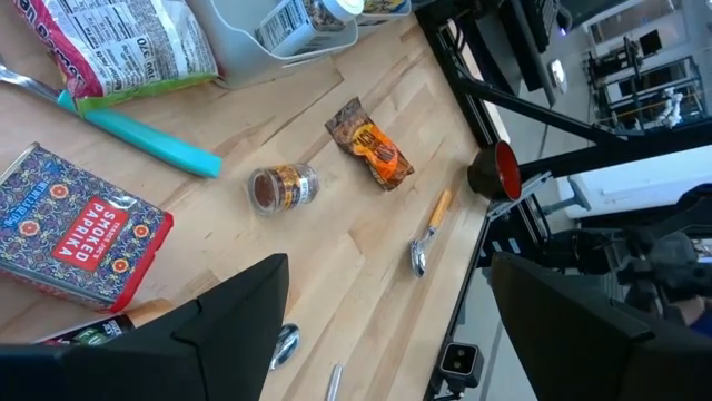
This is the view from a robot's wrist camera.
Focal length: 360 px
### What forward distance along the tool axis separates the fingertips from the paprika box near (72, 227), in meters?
0.078 m or so.

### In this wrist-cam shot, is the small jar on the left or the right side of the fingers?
Looks like left.

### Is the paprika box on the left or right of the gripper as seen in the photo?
My answer: left.

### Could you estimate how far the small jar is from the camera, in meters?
0.304 m, roughly.

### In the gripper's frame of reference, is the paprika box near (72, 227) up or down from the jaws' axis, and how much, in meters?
Move the gripper 0.022 m down.

